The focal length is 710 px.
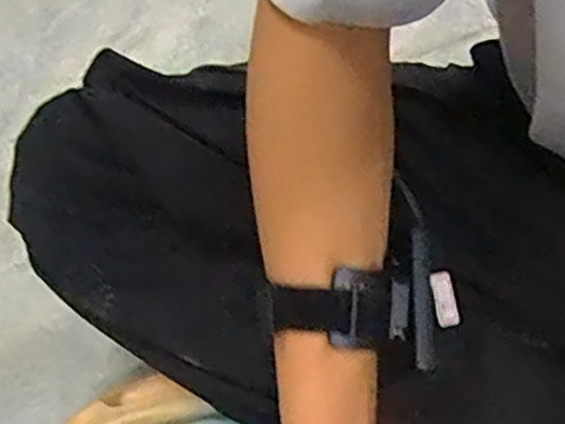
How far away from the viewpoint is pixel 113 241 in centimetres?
40.7

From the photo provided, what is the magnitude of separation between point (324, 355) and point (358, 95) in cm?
11.3

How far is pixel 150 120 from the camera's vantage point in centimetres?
41.7

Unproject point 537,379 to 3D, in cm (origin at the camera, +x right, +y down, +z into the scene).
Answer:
(14.7, 9.7, 43.3)

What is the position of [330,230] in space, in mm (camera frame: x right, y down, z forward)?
(21, 8, 313)

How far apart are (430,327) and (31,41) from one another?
0.647 metres

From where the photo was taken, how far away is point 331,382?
0.312 metres

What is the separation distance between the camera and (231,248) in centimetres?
40.1

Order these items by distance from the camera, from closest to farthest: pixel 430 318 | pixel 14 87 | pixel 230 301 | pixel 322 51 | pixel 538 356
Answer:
pixel 322 51
pixel 430 318
pixel 230 301
pixel 538 356
pixel 14 87

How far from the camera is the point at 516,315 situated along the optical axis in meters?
0.457

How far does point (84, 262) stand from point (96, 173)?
5.3 cm

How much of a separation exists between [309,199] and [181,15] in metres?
0.593

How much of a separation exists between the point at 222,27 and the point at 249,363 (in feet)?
1.684

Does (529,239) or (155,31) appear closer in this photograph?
(529,239)

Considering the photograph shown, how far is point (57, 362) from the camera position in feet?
1.770

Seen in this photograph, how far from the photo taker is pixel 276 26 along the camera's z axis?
315mm

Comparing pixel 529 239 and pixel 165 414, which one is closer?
pixel 165 414

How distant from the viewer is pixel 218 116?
0.422 m

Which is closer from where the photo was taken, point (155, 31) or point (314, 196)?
point (314, 196)

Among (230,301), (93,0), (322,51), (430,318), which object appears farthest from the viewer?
(93,0)

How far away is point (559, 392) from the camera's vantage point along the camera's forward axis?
0.426 metres

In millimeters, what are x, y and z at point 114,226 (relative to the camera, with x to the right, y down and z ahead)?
(-98, 8, 408)

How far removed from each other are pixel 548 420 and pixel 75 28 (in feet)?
2.174
